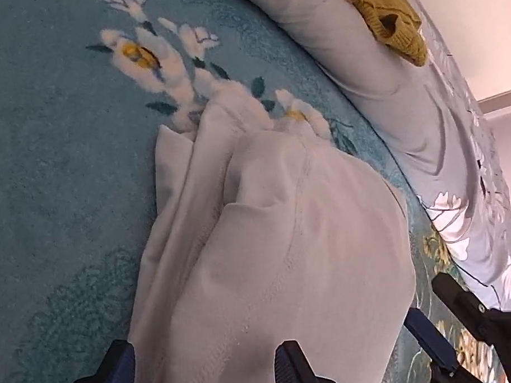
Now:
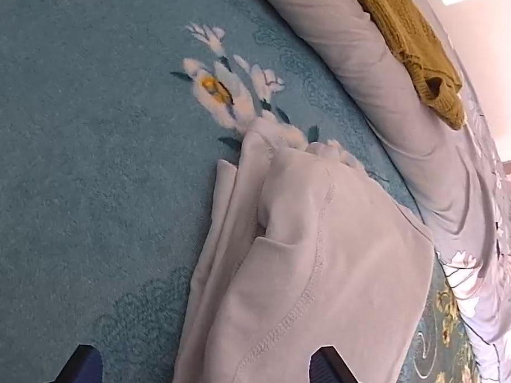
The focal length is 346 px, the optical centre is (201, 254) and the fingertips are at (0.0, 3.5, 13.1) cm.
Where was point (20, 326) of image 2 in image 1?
out of view
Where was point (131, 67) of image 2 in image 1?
[42, 49]
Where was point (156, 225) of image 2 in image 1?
[81, 208]
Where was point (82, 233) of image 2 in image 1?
[3, 230]
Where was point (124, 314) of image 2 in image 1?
[58, 310]
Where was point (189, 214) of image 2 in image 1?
[118, 189]
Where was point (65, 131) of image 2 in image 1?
out of view
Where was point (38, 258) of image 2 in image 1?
out of view
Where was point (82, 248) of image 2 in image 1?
[5, 246]
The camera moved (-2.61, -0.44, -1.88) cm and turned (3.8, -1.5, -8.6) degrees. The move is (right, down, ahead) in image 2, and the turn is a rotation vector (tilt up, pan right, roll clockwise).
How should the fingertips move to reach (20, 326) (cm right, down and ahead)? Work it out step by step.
In image 1: out of view, so can't triangulate
Depth by eye ~ 13.6 cm
Right of the camera ~ -8.0 cm
Down from the camera ~ 3.2 cm
From the fingertips = (right, down, depth) - fingertips = (-8.0, 3.2, 13.6) - (0.0, 3.5, 13.1) = (-8.0, -0.3, 0.5) cm
Is that point where the fingertips would close? no
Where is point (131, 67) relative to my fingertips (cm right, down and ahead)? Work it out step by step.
In image 1: (42, 49)
Lens distortion: too large to triangulate
Depth by eye ~ 18.4 cm
Right of the camera ~ -4.3 cm
Down from the camera ~ -11.4 cm
From the fingertips = (right, down, depth) - fingertips = (-4.3, -11.4, 18.4) - (0.0, 3.5, 13.1) = (-4.3, -14.9, 5.3) cm
Is that point where the fingertips would close? no
